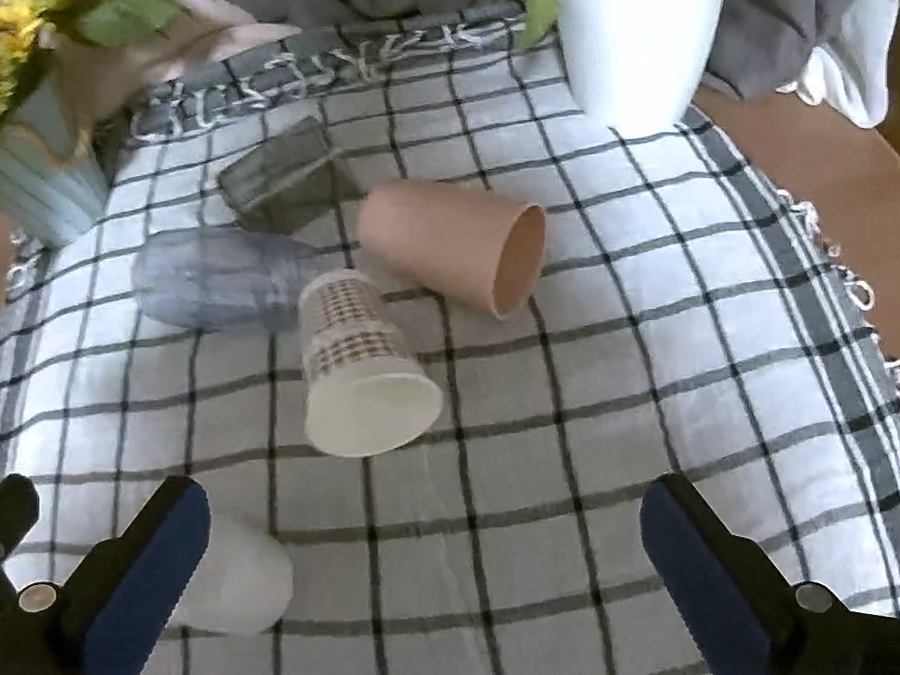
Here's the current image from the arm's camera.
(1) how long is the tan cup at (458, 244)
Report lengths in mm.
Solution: 124 mm
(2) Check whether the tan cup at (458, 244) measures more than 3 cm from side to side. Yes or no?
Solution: yes
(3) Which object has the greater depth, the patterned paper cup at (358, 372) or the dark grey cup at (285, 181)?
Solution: the dark grey cup
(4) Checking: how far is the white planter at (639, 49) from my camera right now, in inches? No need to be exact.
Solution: 14 in
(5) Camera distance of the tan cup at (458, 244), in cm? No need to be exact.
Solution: 32 cm
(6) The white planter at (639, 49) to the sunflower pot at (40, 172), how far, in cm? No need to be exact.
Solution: 51 cm
